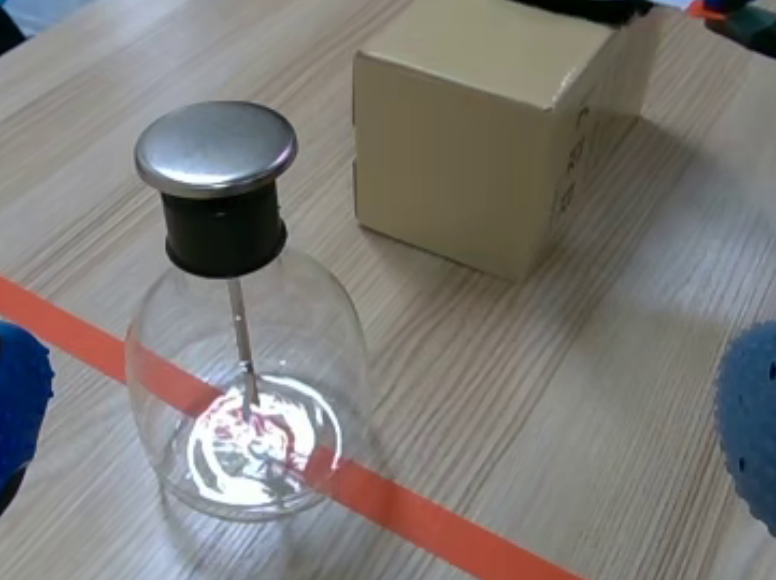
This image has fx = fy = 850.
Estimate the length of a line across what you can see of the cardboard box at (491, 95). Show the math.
Physical size ≈ 13.0 cm
Opposite edges: (393, 235), (549, 14)
Apparent size = √((549 − 393)² + (235 − 14)²) = 271 px
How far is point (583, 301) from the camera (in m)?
0.410
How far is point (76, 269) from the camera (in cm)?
45.0
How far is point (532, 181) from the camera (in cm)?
37.7
